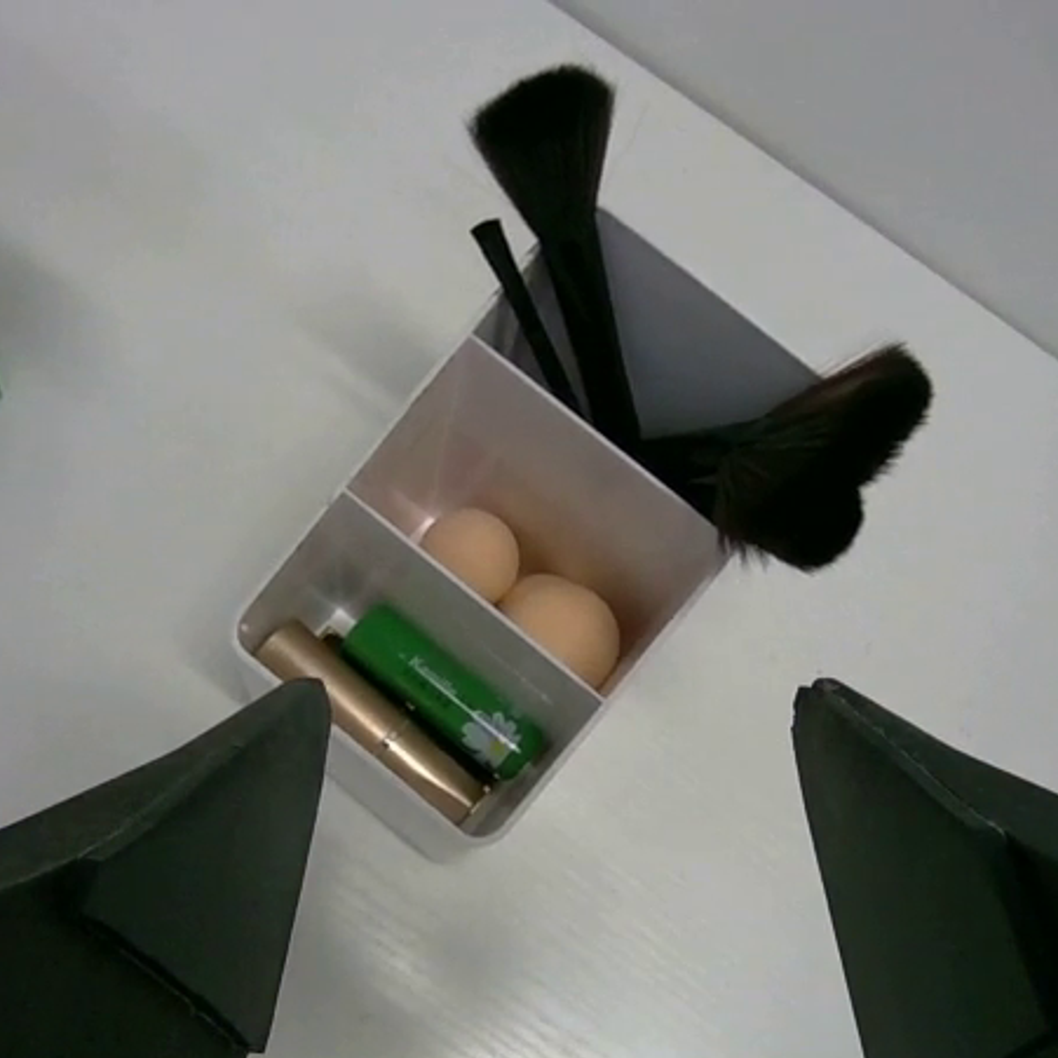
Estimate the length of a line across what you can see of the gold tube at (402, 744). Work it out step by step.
Physical span ≈ 8.0 cm
Edges: (272, 634), (476, 807)
Apparent span = √((476 − 272)² + (807 − 634)²) = 267 px
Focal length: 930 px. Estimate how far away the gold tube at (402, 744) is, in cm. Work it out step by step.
Distance from the camera = focal length × physical span ÷ apparent span = 930 × 8.0 ÷ 267 = 27.9 cm
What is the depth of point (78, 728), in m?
0.29
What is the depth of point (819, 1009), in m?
0.32
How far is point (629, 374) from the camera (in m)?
0.29
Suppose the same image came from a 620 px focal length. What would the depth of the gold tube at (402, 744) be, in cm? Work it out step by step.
Distance from the camera = focal length × physical span ÷ apparent span = 620 × 8.0 ÷ 267 = 18.6 cm
